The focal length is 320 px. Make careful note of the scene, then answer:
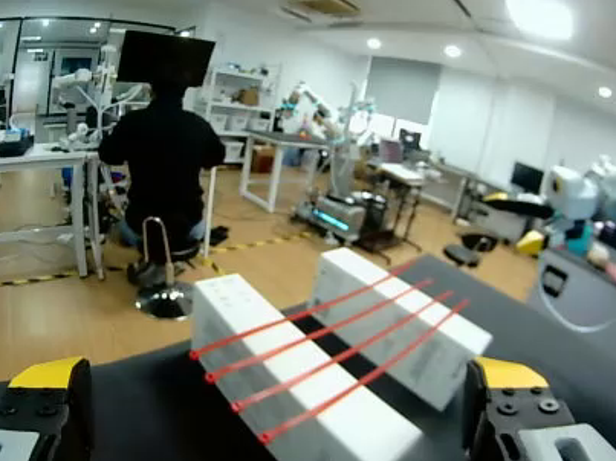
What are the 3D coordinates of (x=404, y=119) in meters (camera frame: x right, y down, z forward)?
(1.846, -2.076, 5.696)

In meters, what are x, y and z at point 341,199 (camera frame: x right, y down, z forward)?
(0.314, -0.290, 3.000)

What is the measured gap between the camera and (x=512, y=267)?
10.899 ft

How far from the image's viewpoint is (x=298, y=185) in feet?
14.996

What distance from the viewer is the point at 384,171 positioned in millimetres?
2552

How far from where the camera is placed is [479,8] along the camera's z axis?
7.835ft

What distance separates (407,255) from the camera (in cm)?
300.9

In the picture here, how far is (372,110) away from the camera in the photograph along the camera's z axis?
3.456 m

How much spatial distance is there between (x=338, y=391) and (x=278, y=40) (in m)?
5.562

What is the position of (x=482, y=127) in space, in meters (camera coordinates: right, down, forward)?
(2.904, -1.672, 4.608)

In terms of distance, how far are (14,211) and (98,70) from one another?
1521 millimetres

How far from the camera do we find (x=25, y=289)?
129.3 centimetres

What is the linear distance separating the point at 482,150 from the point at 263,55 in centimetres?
388.4

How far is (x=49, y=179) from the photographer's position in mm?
2908

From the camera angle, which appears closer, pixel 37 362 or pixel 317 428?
pixel 317 428

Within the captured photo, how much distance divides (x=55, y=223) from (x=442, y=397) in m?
2.864

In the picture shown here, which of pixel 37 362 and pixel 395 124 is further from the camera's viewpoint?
pixel 395 124

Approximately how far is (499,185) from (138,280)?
4.466 m

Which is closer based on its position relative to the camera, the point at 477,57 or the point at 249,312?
the point at 249,312

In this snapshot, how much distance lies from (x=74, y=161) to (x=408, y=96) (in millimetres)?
5671

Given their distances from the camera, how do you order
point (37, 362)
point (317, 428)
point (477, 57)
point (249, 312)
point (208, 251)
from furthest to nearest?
point (477, 57), point (208, 251), point (37, 362), point (249, 312), point (317, 428)

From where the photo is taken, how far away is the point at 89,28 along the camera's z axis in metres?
3.853

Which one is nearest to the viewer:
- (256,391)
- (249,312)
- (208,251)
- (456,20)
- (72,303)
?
(256,391)
